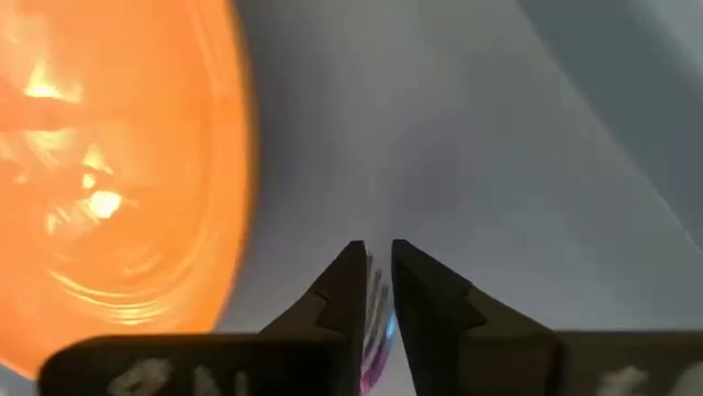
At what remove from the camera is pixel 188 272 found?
0.15 metres

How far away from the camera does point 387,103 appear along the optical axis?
4.61 inches

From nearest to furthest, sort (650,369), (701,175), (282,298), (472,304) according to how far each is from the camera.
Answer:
(650,369) < (472,304) < (701,175) < (282,298)

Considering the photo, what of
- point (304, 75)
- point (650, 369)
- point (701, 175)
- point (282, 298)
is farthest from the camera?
point (282, 298)

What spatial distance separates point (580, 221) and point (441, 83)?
0.193ft

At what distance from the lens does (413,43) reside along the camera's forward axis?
0.11 m

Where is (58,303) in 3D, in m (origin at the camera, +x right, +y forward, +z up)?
(-0.143, 0.172, -0.052)

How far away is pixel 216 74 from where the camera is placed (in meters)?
0.12

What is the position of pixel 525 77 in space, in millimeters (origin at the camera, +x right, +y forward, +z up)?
(50, 100, 34)

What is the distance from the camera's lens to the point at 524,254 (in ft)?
0.37

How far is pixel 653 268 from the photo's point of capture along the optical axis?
0.10 meters

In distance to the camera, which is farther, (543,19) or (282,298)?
(282,298)

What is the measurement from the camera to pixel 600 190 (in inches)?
3.98

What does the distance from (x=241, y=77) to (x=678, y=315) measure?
153mm

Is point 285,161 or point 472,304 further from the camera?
point 285,161

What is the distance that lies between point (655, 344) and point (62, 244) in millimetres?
210

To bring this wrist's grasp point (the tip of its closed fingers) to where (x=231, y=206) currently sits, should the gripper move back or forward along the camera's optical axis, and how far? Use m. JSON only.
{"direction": "forward", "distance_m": 0.023}

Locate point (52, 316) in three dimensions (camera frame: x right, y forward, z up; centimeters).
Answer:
(-14.7, 17.2, -5.8)

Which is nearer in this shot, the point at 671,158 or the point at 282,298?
the point at 671,158

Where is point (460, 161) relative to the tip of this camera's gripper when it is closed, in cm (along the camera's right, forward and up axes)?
(2.4, 0.4, 3.0)

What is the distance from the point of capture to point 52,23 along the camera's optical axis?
13.9cm

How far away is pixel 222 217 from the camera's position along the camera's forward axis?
13.5 cm

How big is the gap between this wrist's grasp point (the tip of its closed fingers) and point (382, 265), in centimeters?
2.4

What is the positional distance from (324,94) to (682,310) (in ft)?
0.42

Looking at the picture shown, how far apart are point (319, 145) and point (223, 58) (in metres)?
0.04

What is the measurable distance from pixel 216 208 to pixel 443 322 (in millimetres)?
100

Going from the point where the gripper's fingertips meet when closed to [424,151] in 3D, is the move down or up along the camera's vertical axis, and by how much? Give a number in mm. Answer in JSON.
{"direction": "up", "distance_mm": 34}
